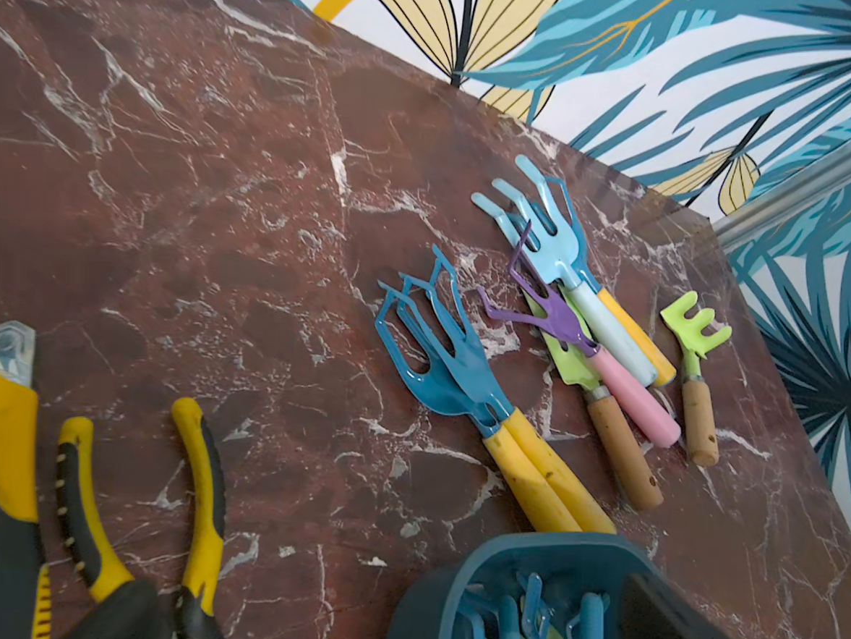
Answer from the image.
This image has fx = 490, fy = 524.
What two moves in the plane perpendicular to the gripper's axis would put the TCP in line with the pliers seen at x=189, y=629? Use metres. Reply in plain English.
The alignment correction needed for the pliers seen at x=189, y=629 in the end effector's frame is 0.077 metres to the left and 0.096 metres down.
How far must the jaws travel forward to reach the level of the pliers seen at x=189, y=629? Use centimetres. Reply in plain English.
The forward offset of the pliers seen at x=189, y=629 from the gripper's fingertips along the tool axis is 5.5 centimetres.
